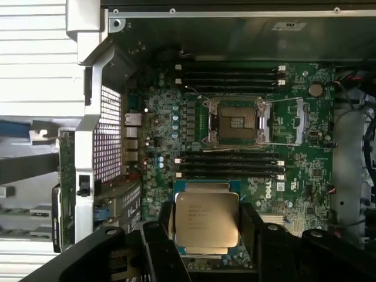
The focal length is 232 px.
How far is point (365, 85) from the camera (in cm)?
34.2
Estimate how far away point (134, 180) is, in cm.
32.9
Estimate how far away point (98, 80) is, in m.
0.220
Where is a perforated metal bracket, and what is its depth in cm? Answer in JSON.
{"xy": [108, 137], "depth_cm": 27.7}
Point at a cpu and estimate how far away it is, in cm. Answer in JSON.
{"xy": [207, 219], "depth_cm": 14.2}
